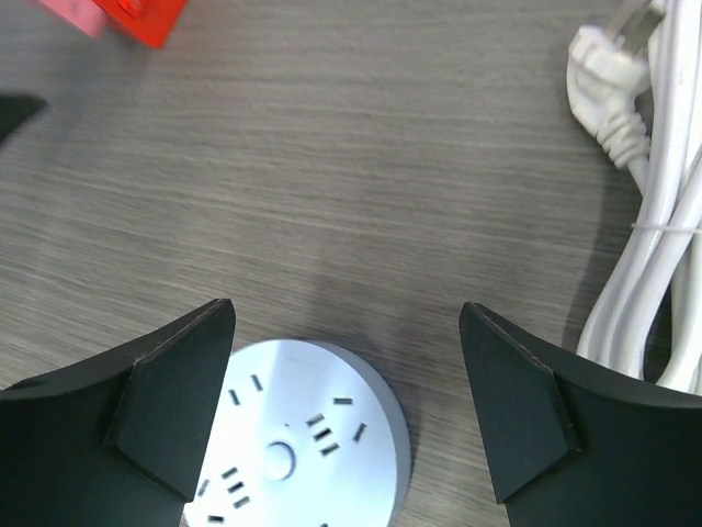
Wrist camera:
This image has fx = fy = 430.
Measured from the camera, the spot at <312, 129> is 9 in away.
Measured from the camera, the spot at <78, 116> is 11 in away.
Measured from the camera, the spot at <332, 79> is 9 in away.
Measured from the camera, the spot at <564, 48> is 8 in away.
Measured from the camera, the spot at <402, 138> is 8 in away.
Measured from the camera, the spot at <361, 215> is 8 in away.
